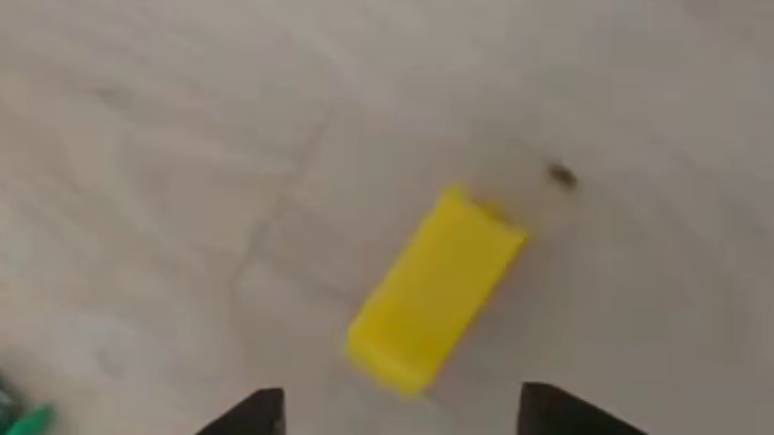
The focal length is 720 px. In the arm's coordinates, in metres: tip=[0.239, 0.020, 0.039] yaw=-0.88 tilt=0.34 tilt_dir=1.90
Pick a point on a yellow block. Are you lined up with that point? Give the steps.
Yellow block: pixel (433, 291)
Spot straight below the gripper: (429, 364)
Offset right in the image: about -0.001 m
Offset up in the image: about 0.013 m
Image right, in the arm's axes = (cos(yaw), sin(yaw)) = (cos(-0.88), sin(-0.88)) = (0.637, -0.771)
Image up, in the arm's axes = (-sin(yaw), cos(yaw)) = (0.771, 0.637)
Move = offset right * image right + offset up * image up = -0.001 * (0.637, -0.771) + 0.013 * (0.771, 0.637) = (0.009, 0.009) m
Goal = tip + move = (0.239, 0.020) + (0.009, 0.009) = (0.248, 0.029) m
Length of the move = sqrt(0.009^2 + 0.009^2) = 0.013 m
Lined up (within 0.02 m)? 0.013 < 0.02, so yes
